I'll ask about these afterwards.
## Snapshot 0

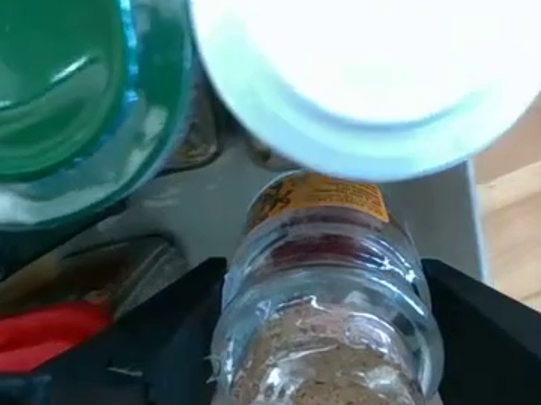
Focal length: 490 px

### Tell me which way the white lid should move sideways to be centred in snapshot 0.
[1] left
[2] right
1

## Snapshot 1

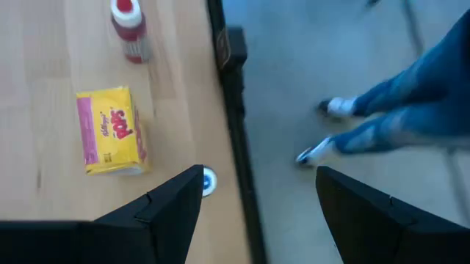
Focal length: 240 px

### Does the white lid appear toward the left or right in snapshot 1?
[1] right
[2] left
2

